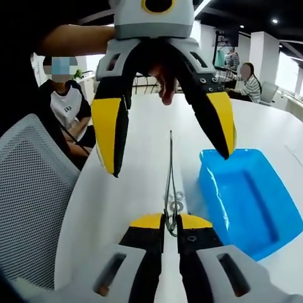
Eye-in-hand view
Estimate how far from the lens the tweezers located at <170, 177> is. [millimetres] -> The tweezers located at <170, 177> has a depth from the camera of 221 millimetres.
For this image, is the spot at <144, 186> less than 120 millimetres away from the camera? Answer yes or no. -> No
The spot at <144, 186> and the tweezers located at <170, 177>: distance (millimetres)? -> A string stretched from the spot at <144, 186> to the tweezers located at <170, 177> would measure 47 millimetres.
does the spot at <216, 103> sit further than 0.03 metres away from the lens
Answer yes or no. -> Yes
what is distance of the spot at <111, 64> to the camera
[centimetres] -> The range from the camera to the spot at <111, 64> is 9.0 centimetres.
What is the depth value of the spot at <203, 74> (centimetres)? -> Along the camera's viewing axis, the spot at <203, 74> is 9.1 centimetres out.
